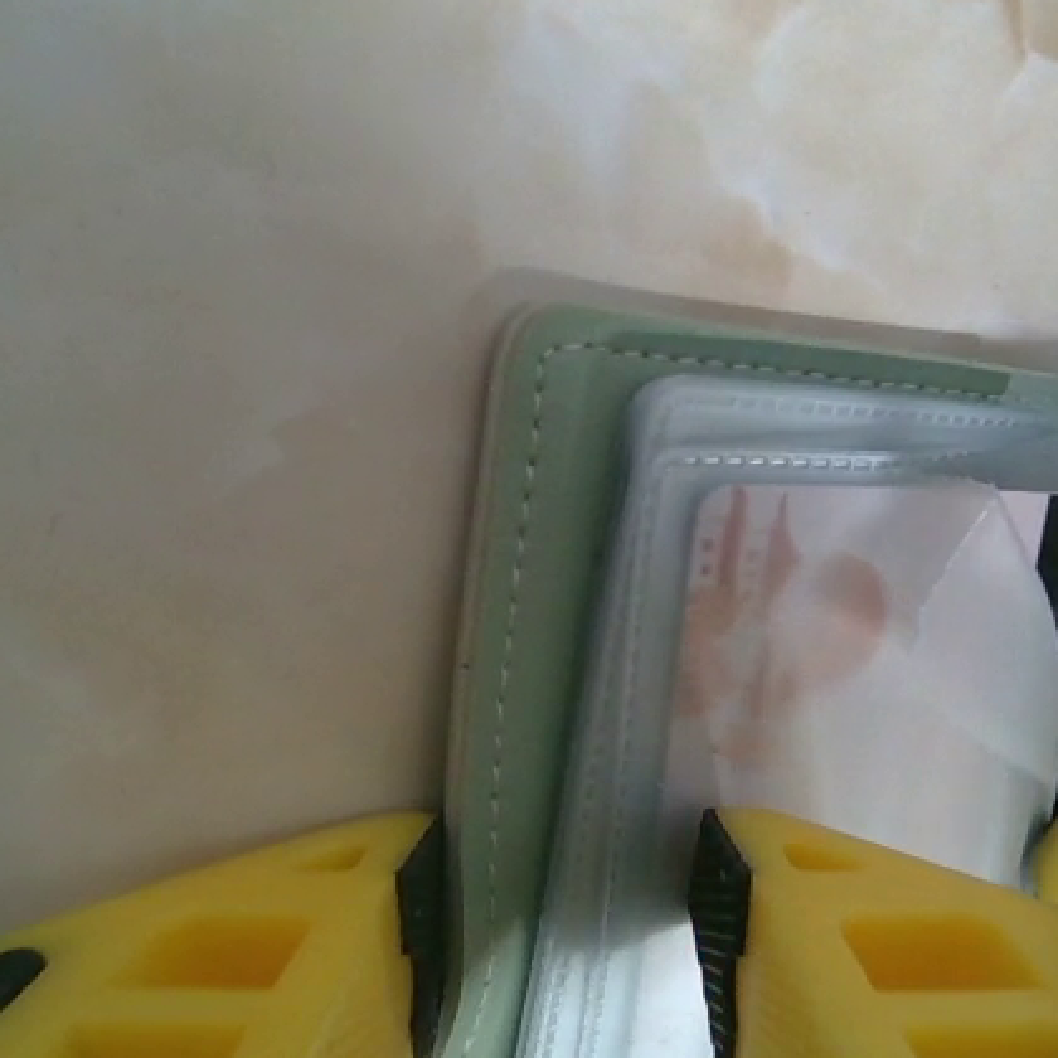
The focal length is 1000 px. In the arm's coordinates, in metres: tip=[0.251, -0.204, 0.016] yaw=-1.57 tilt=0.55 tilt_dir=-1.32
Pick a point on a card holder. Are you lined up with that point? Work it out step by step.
Card holder: at (535, 482)
Where the gripper would land: (576, 851)
Error right in the image ≈ -0.003 m
Error up in the image ≈ 0.036 m
Image right, in the arm's axes = (cos(yaw), sin(yaw)) = (cos(-1.57), sin(-1.57)) = (0.001, -1.000)
Image up, in the arm's axes = (-sin(yaw), cos(yaw)) = (1.000, 0.001)
Move = error right × image right + error up × image up = -0.003 × (0.001, -1.000) + 0.036 × (1.000, 0.001) = (0.036, 0.003) m
Target = tip + move = (0.251, -0.204) + (0.036, 0.003) = (0.287, -0.201) m
Length of the move = √(0.036² + 0.003²) = 0.036 m
Lined up (within 0.02 m)? 0.036 ≥ 0.02, so no
